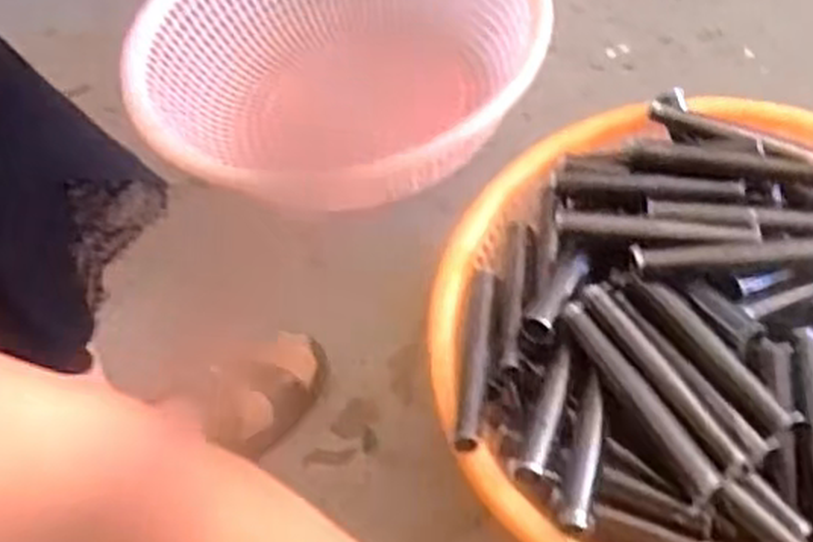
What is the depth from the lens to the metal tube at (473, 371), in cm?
61.0
